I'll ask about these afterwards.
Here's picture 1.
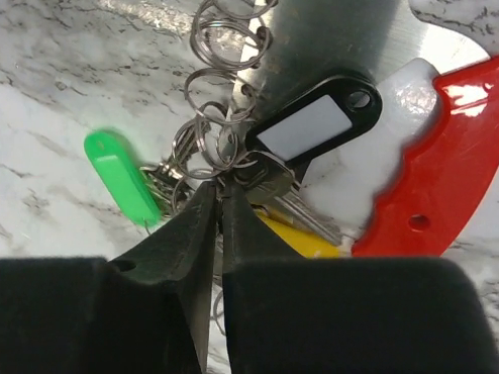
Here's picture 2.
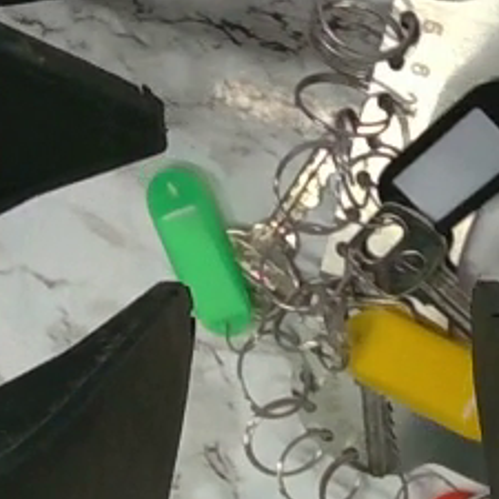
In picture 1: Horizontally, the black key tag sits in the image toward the right.
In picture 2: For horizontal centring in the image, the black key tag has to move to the left.
